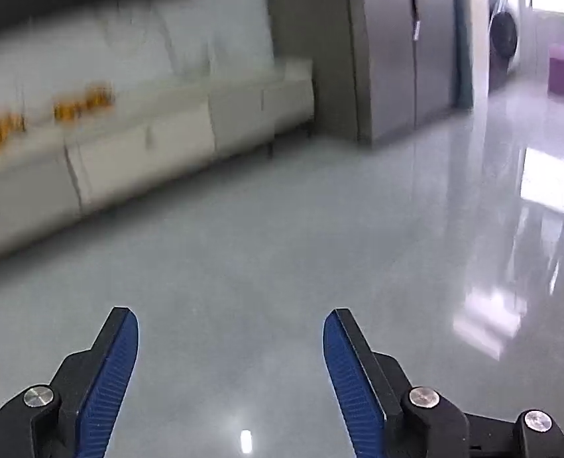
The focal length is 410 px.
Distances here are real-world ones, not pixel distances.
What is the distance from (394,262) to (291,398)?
538mm

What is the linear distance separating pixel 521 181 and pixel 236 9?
1.54 meters

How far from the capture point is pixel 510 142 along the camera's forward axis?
1.90m

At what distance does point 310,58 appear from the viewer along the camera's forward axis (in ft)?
6.02

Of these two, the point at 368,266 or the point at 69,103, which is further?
the point at 69,103

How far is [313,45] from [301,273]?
1166 mm

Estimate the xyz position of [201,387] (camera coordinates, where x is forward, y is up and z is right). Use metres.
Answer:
(0.846, -0.352, -0.170)

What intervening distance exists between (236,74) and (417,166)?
909mm

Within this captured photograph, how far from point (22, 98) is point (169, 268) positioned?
0.91 m

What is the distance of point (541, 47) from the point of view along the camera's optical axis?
2.74 metres

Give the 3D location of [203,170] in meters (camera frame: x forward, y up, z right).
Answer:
(1.848, 0.272, -0.358)

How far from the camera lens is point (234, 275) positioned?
1.18 meters

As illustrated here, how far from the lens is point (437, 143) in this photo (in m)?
1.93

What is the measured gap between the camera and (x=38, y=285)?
3.884 feet

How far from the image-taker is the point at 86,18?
1341 millimetres

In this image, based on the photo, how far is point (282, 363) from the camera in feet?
2.94

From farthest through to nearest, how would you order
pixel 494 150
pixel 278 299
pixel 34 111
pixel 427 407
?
pixel 494 150
pixel 34 111
pixel 278 299
pixel 427 407

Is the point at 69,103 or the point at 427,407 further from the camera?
the point at 69,103

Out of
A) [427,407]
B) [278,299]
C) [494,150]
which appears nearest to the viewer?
[427,407]

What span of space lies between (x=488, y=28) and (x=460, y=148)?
45.85 inches

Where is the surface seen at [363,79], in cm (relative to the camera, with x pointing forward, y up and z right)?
(168.3, 64.3, 36.9)

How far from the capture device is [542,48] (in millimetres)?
2734

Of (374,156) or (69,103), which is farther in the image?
(374,156)
